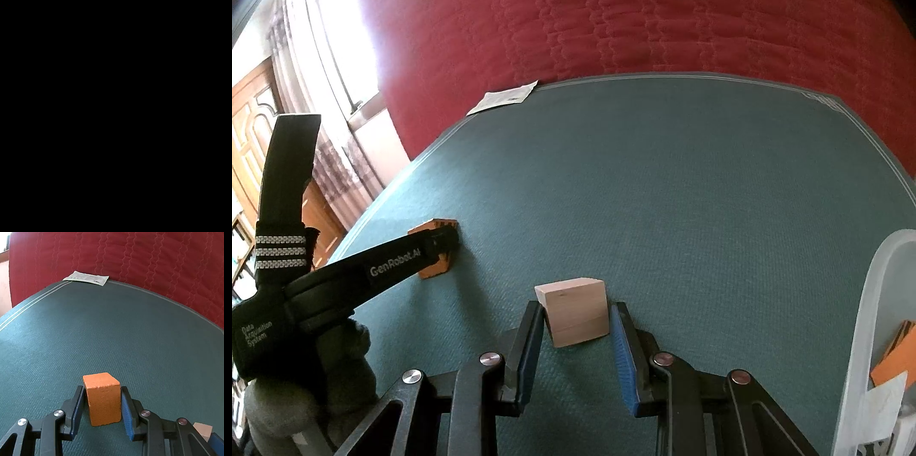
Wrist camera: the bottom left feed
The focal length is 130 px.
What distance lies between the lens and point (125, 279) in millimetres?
451

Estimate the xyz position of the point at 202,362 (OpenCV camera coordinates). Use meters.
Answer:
(0.193, 0.033, 0.215)

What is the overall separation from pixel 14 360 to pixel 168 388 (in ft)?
0.726

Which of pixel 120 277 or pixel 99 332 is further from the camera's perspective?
pixel 120 277

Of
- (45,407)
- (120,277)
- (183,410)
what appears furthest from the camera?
(120,277)

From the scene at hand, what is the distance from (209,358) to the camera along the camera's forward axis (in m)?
0.230

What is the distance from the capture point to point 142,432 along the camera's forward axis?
0.199 ft

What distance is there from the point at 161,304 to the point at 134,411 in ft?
1.228

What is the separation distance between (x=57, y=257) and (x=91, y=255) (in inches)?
6.25

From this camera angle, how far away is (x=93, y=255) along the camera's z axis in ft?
1.338

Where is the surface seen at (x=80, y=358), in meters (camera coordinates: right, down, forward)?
(-0.041, 0.019, 0.164)

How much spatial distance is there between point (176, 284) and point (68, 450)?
1.846 feet

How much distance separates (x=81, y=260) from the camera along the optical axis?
1.402ft

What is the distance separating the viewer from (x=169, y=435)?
0.195ft

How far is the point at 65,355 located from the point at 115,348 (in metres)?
0.073

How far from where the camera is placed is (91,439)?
9.4 cm

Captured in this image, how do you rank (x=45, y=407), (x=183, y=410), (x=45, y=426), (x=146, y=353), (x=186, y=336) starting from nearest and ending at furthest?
(x=45, y=426) < (x=45, y=407) < (x=183, y=410) < (x=146, y=353) < (x=186, y=336)

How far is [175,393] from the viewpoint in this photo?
5.91 inches

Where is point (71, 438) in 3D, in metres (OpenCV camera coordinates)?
(-0.024, 0.056, 0.057)

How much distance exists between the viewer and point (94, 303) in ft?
0.933

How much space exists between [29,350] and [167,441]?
21.9 centimetres

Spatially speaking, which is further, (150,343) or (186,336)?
(186,336)

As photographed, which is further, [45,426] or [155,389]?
[155,389]
